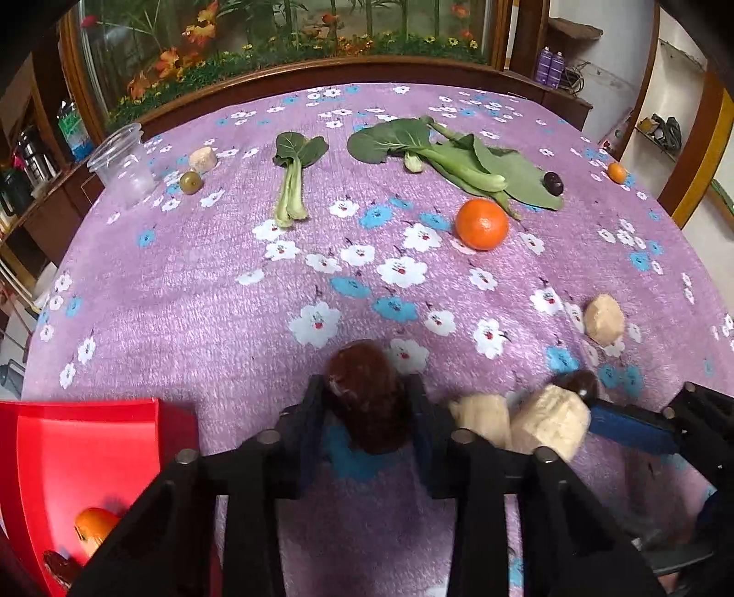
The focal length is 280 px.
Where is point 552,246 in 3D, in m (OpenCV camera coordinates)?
(0.141, -0.048, 0.176)

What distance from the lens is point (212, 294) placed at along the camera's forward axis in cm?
15.5

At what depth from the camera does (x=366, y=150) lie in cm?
23.4

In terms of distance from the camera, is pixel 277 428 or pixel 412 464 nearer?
pixel 277 428

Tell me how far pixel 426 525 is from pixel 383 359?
7.6 cm

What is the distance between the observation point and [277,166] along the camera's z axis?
23.2cm

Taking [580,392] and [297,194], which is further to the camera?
[297,194]

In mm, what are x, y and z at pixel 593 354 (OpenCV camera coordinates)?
(141, 28, 131)

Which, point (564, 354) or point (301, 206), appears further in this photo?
point (301, 206)

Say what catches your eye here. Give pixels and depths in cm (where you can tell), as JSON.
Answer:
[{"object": "dark brown wrinkled fruit", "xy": [367, 409], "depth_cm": 10.0}, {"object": "red box", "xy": [92, 436]}, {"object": "small green fruit", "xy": [191, 182], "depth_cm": 21.1}, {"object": "dark plum", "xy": [553, 182], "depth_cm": 21.1}, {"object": "clear cup", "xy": [122, 163]}, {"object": "orange fruit", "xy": [94, 524]}]

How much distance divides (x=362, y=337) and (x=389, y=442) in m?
0.054

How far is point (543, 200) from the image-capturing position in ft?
0.678

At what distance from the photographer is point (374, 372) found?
0.105 metres

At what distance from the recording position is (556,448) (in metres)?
0.081

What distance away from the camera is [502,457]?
70mm

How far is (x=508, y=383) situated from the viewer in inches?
4.91

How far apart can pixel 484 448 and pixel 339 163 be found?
24.3cm

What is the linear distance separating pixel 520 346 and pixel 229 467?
0.143 metres
